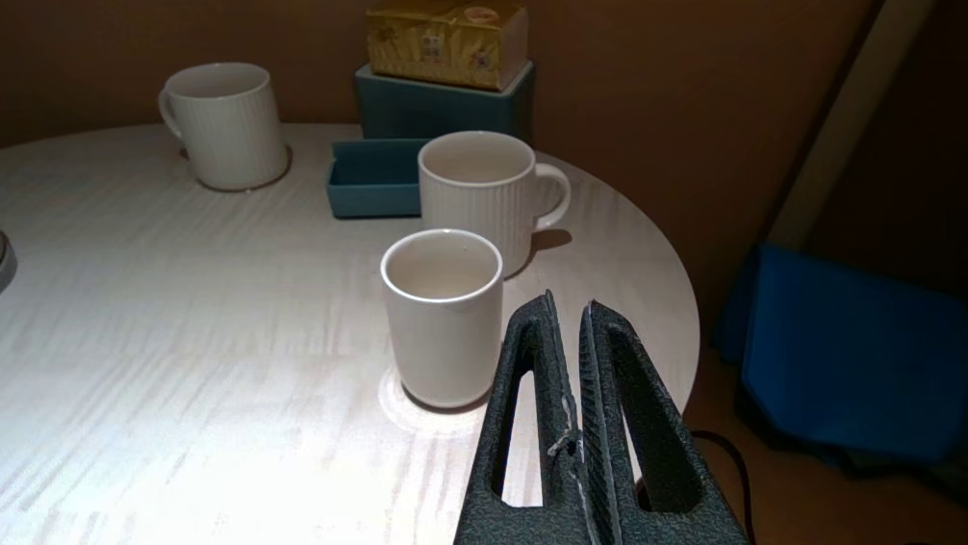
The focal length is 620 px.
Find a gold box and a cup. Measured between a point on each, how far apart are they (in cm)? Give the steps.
Gold box: at (445, 38), depth: about 56.3 cm
Cup: at (479, 169), depth: about 51.5 cm
Gap across the image: about 13.9 cm
Depth gap = 56.3 - 51.5 = 4.8 cm
Total distance = sqrt(gap across the image^2 + depth gap^2) = sqrt(13.9^2 + 4.8^2) = 14.7 cm
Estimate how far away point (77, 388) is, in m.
0.419
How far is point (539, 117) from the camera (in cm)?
73.9
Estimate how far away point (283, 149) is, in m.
0.628
